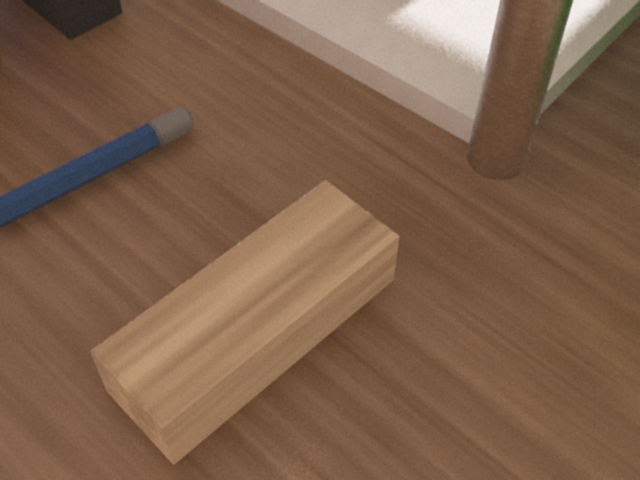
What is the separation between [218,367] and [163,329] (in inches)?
0.67

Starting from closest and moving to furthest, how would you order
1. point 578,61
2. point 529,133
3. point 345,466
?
1. point 345,466
2. point 529,133
3. point 578,61

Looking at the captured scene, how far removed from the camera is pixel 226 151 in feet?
0.865

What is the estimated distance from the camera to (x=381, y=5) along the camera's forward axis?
294mm

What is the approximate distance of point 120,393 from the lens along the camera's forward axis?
197 millimetres

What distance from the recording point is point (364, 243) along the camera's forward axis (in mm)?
214

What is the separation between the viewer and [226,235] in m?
0.243

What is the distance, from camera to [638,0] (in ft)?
0.973

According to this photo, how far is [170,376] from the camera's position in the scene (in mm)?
190

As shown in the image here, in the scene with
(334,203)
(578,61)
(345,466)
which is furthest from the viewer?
(578,61)

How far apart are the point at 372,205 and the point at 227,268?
0.060 meters

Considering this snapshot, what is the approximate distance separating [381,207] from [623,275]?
2.81 inches

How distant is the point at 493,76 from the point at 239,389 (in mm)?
109

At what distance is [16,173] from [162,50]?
7.0 cm

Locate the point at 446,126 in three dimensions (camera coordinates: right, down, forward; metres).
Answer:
(0.041, -0.037, 0.269)

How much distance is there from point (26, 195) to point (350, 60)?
4.47 inches

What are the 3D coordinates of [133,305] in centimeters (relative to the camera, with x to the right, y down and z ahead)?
(-5.1, 1.8, 22.8)

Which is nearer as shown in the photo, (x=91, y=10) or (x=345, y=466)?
(x=345, y=466)

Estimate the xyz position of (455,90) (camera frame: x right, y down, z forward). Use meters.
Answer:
(0.043, -0.048, 0.267)

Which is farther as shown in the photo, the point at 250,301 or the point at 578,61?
the point at 578,61

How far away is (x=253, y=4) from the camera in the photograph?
298mm

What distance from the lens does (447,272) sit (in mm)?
236
